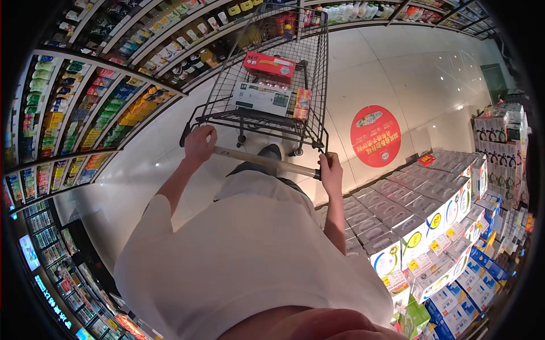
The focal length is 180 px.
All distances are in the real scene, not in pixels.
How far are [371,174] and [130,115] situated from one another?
7.516ft

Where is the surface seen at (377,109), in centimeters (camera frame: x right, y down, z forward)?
(96.0, -56.6, 130.4)

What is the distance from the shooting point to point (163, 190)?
0.448m

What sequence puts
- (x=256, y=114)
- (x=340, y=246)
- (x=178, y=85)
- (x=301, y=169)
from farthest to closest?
(x=178, y=85), (x=256, y=114), (x=301, y=169), (x=340, y=246)

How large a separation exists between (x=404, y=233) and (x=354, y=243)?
281 mm

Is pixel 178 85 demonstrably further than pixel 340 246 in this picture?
Yes

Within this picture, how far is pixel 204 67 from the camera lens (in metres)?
1.184

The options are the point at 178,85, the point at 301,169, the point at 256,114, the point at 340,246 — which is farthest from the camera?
the point at 178,85

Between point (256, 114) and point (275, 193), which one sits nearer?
point (275, 193)

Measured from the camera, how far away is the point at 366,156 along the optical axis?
1.384 meters

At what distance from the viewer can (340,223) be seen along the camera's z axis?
477mm

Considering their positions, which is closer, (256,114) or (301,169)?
(301,169)

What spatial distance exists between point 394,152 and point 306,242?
1.573 metres

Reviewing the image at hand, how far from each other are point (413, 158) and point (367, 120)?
2.087ft

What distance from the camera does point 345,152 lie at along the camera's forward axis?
1415 mm

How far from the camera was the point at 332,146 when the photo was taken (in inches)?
56.87

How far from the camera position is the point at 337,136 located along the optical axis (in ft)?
4.598

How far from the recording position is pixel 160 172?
1.509 metres

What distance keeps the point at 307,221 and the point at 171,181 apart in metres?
0.398

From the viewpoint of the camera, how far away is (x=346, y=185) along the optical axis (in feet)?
4.924

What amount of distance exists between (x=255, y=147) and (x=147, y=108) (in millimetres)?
1080

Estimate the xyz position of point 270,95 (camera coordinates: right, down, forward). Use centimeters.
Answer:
(-0.6, -35.9, 77.8)

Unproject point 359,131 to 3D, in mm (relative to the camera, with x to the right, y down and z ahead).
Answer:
(757, -350, 1353)
